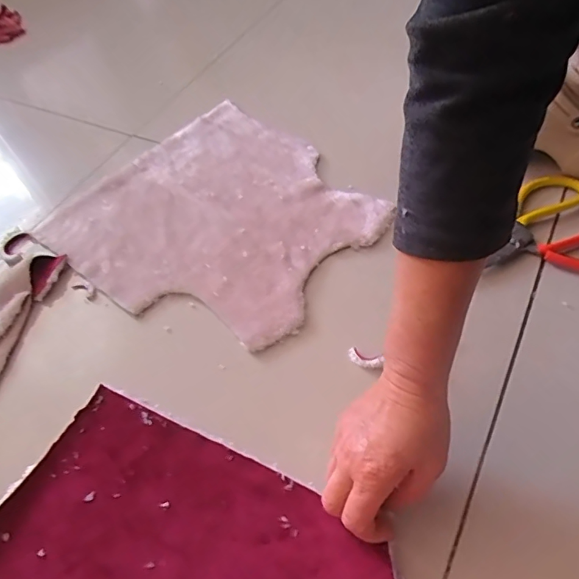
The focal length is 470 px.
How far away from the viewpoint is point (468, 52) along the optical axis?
25.4 cm

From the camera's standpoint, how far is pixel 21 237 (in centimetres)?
56.9

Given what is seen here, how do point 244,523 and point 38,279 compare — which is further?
point 38,279

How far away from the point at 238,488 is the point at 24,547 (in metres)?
0.170

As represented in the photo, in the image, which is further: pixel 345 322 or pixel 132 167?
pixel 132 167

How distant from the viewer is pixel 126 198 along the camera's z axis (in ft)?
1.977

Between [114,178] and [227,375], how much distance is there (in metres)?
0.321

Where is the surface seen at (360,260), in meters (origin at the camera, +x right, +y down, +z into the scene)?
(0.079, -0.032, 0.521)

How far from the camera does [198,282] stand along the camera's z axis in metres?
0.517

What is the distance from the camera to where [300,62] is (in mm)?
1391

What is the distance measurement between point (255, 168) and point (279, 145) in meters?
0.051

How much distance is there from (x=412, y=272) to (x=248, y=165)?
0.364 metres

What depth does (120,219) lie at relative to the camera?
57.6 centimetres

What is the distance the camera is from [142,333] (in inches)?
19.47

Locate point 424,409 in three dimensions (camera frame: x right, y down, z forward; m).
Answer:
(0.095, 0.084, 0.330)

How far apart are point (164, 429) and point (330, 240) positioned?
0.874ft

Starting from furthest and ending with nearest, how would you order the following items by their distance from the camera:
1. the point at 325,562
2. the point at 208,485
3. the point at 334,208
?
the point at 334,208 > the point at 208,485 > the point at 325,562

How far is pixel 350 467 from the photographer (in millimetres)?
338

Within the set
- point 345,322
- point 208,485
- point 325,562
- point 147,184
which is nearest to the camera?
point 325,562

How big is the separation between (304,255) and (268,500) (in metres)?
0.257

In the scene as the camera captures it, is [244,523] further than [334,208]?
No

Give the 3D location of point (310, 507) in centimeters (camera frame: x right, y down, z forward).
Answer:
(1.6, 16.9, 36.5)

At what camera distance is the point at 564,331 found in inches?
17.58
